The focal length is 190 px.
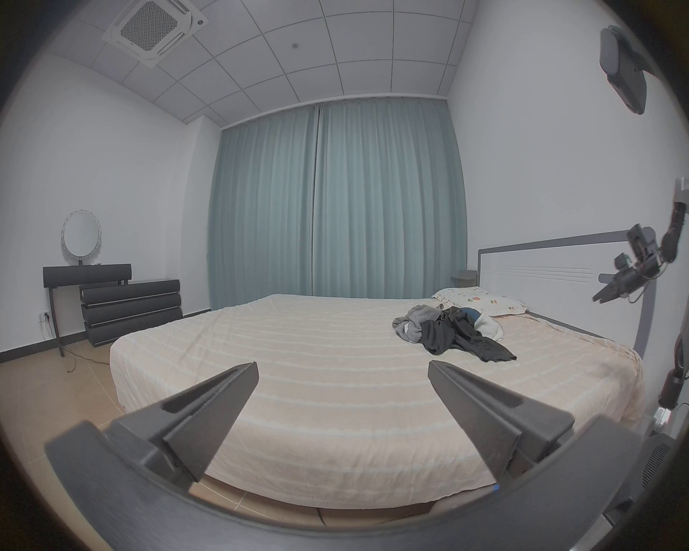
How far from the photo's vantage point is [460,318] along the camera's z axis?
67.4 cm

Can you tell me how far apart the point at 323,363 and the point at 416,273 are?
1590mm

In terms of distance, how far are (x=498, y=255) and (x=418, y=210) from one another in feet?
3.06

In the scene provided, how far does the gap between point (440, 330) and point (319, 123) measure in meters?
2.60

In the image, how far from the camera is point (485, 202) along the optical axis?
1.37 metres

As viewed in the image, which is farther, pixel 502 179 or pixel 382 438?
pixel 502 179

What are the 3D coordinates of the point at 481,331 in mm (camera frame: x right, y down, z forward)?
(573, 236, 649)

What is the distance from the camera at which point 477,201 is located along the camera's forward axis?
1.49m

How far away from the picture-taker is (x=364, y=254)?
6.320 feet

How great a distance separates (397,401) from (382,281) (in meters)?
1.60

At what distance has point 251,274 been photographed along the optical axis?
7.075 feet

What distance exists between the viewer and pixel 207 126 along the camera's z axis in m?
1.89

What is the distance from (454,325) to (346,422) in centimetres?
58.1

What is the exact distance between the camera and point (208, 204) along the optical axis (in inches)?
87.55

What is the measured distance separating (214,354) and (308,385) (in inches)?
14.22

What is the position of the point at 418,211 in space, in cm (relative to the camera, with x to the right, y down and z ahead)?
(78.6, -67.2, 182.8)

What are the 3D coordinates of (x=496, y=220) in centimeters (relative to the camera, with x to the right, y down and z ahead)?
(125.2, -44.9, 122.9)

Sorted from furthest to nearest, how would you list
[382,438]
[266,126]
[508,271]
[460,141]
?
[266,126] > [460,141] > [508,271] > [382,438]

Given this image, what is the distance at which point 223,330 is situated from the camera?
0.73m

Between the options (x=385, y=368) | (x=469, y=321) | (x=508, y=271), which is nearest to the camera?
(x=385, y=368)

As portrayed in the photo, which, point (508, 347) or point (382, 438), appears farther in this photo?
point (508, 347)

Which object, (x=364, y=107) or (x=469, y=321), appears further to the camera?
(x=364, y=107)

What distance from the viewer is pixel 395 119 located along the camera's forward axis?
180.3cm
